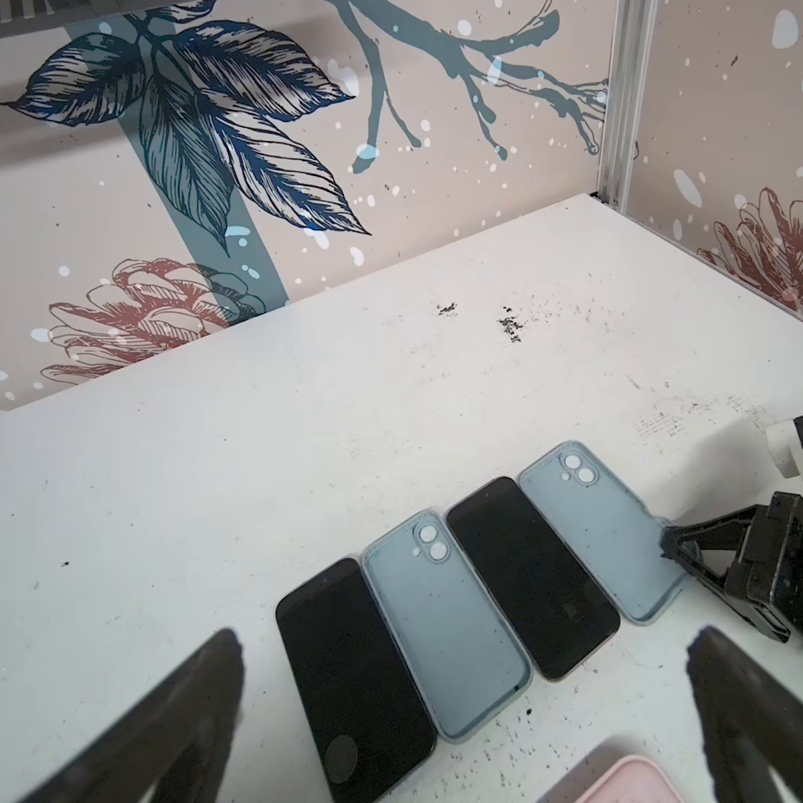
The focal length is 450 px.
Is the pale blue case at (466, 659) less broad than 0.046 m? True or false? False.
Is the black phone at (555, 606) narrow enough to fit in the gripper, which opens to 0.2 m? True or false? True.
